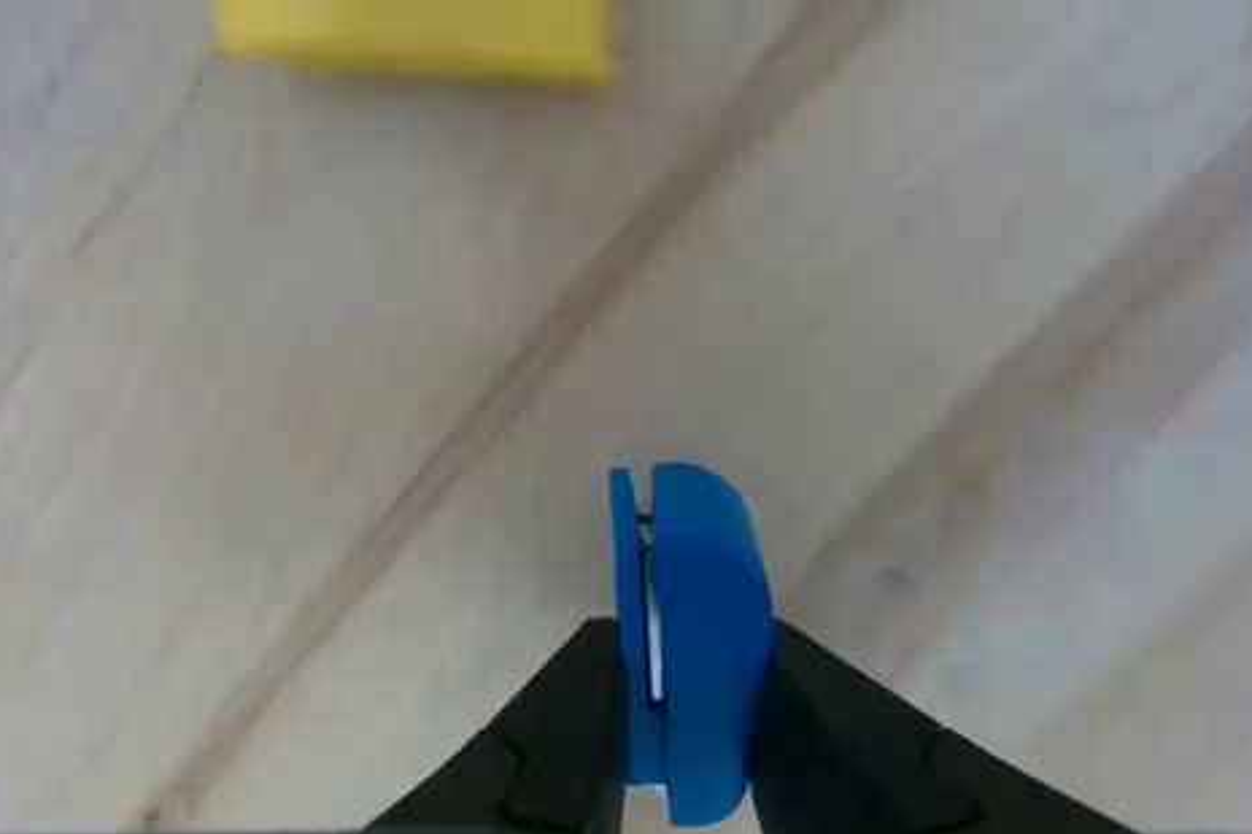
Q: So how long's the small blue stapler, in m?
A: About 0.041 m.
Q: For my lab report, what is the width of the small blue stapler, in m?
A: About 0.017 m.
Q: How far from the camera would you say the small blue stapler is, in m?
A: About 0.095 m.
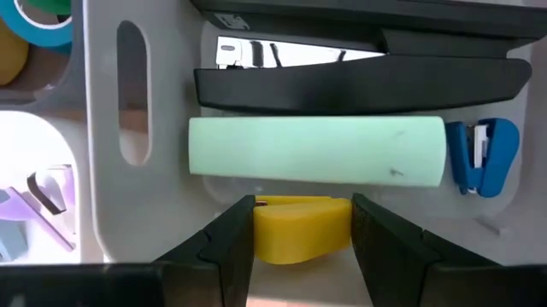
Q: So how long's the pale green stapler near [316, 149], in m?
A: About 0.112 m.
Q: For my lab report, what is the width of the pale green stapler near [316, 149], in m?
A: About 0.027 m.
Q: How far from the camera would you say the yellow mini stapler near [301, 229] is, in m?
A: About 0.088 m.
